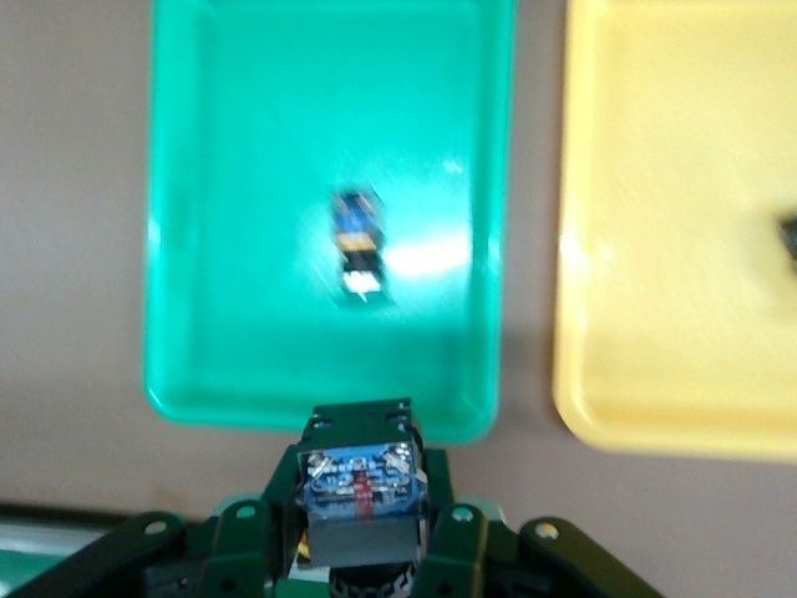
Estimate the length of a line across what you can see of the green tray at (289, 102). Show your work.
Physical span ≈ 24.8 cm
Edge pixels: (149, 209), (501, 221)
Apparent span = sqrt((501 - 149)^2 + (221 - 209)^2) = 352 px
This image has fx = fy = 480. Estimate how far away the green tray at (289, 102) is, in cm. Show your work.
Depth = focal length * physical span / apparent span = 480 * 24.8 / 352 = 33.8 cm
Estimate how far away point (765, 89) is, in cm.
32.8
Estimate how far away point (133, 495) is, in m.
0.376
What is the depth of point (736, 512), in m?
0.338
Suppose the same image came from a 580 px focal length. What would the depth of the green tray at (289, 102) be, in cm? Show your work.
Depth = focal length * physical span / apparent span = 580 * 24.8 / 352 = 40.9 cm
